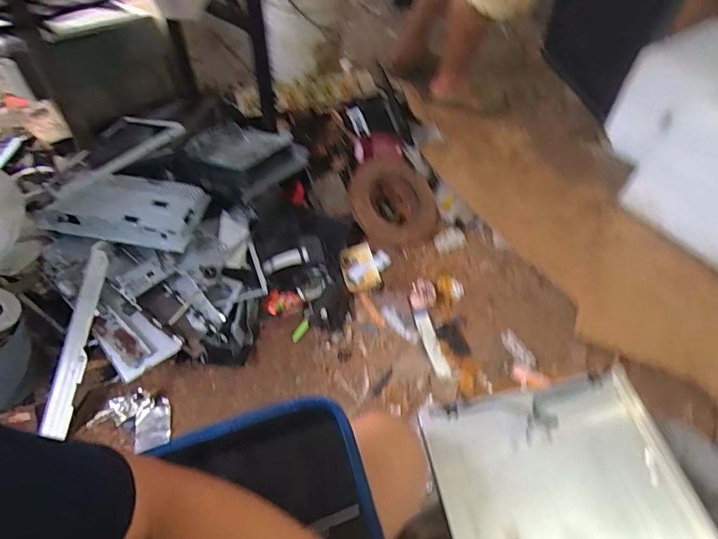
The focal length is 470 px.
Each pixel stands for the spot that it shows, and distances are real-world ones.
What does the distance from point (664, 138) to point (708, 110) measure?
0.104 meters

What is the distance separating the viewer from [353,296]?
3.721ft

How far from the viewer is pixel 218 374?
39.52 inches

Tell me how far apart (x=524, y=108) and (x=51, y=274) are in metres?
1.478

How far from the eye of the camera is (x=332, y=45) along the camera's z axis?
159.7cm

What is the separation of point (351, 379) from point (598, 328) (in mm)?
595

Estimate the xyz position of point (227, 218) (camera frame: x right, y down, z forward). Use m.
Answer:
(-0.298, -0.116, 1.060)

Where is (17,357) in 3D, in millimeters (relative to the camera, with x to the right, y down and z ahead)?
(-697, 179, 949)

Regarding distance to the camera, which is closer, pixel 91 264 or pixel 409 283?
pixel 91 264

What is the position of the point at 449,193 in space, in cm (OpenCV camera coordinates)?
(26.3, -22.1, 135.3)

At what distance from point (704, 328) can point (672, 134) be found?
49.3 centimetres

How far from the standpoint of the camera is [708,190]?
1.203 metres

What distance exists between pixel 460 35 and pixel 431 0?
0.626 feet

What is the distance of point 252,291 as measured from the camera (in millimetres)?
1011

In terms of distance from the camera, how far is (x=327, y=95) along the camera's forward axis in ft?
4.677

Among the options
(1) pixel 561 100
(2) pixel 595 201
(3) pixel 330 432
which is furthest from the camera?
(1) pixel 561 100

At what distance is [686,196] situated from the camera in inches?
48.21

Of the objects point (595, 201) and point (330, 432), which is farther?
point (595, 201)

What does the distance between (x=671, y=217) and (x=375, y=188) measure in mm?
797

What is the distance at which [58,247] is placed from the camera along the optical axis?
3.250 feet

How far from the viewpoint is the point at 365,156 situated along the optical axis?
127.2 cm

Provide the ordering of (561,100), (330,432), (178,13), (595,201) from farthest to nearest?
(561,100) > (595,201) > (178,13) > (330,432)

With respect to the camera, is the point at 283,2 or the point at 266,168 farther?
the point at 283,2
